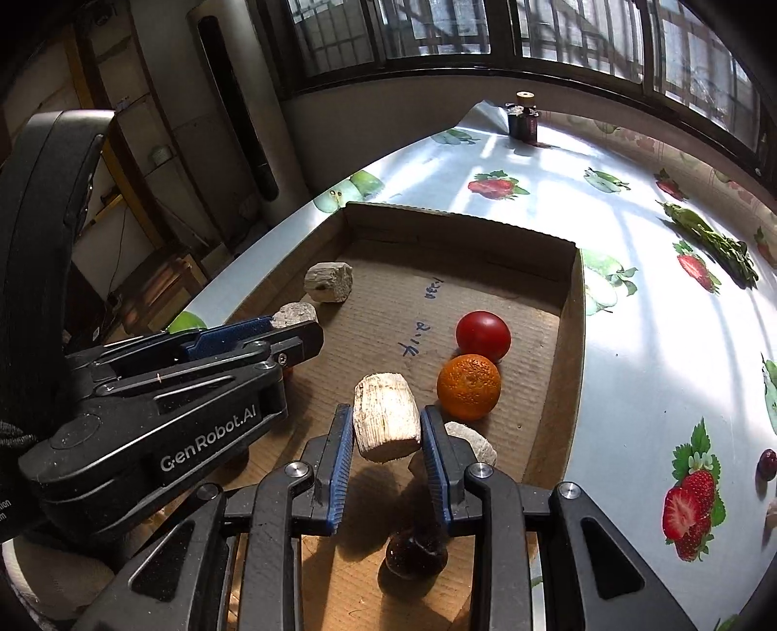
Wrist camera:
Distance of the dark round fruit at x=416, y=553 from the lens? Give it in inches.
3.8 inches
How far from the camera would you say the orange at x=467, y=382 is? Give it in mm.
135 millimeters
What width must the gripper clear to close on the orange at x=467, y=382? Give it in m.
0.031 meters
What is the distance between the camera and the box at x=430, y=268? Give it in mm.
226 millimeters
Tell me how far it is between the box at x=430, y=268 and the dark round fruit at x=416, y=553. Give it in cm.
19.2 centimeters
